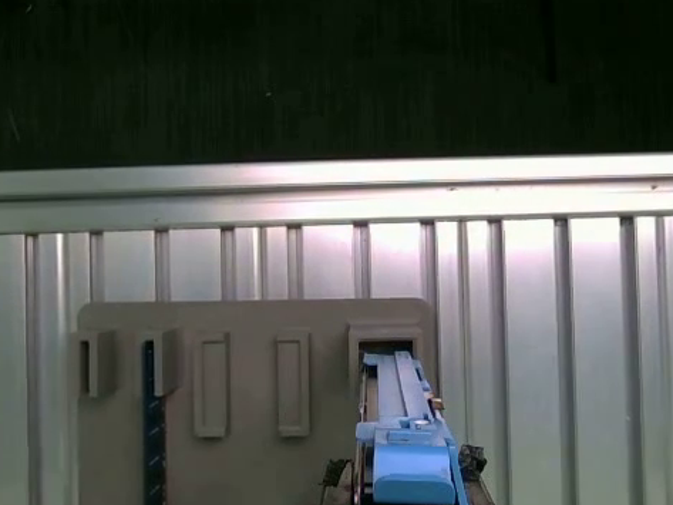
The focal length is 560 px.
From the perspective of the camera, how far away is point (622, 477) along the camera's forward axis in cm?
32.2

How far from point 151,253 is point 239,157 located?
2.823 feet

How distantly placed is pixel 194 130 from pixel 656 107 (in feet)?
3.168

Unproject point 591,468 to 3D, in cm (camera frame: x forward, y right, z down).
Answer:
(32.3, 15.0, 12.8)

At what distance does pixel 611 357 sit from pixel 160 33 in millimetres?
1128

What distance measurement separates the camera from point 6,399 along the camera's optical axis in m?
0.343

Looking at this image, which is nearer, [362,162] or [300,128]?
[362,162]

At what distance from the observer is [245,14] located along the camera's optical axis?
1.169 metres

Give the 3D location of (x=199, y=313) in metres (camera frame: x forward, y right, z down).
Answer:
(0.330, -0.079, 0.035)

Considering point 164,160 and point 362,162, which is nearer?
point 362,162

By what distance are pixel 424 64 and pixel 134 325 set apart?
0.973 m

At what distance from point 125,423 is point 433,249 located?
0.672 feet

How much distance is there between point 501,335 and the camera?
0.328 meters

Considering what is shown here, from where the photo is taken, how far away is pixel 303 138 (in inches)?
45.79

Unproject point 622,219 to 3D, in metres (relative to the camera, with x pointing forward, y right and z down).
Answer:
(0.326, 0.171, -0.020)

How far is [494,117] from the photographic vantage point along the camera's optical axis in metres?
1.146

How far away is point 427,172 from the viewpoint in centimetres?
33.2

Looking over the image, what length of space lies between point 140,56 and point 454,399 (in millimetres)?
1092

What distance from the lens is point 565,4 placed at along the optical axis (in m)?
1.142

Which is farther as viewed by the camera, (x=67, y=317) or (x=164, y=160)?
(x=164, y=160)

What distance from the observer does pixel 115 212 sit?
0.341m
